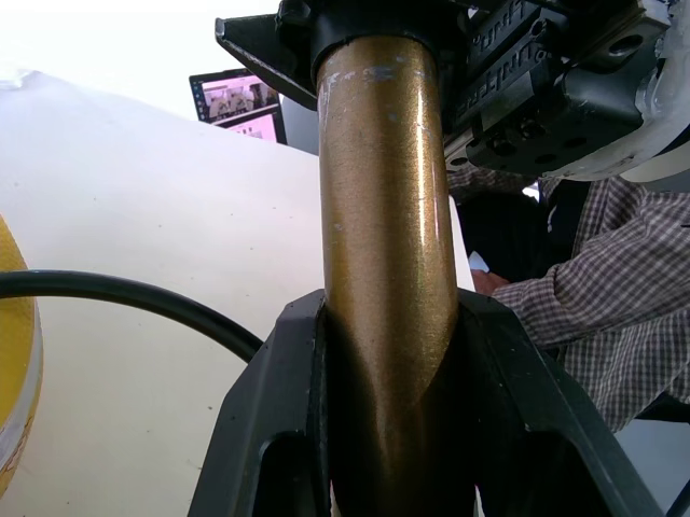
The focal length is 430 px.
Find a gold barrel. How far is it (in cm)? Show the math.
Position in the image: (391, 290)
Edges: (326, 278), (454, 274)
Apparent size = sqrt((454 - 326)^2 + (278 - 274)^2) = 128 px
Real size ≈ 2.4 cm
Depth = focal length * real size / apparent size = 430 * 2.4 / 128 = 8.1 cm
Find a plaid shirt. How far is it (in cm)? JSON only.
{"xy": [611, 306], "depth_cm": 57.6}
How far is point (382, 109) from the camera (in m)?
0.08
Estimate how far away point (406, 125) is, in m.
0.08
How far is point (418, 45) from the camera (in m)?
0.09
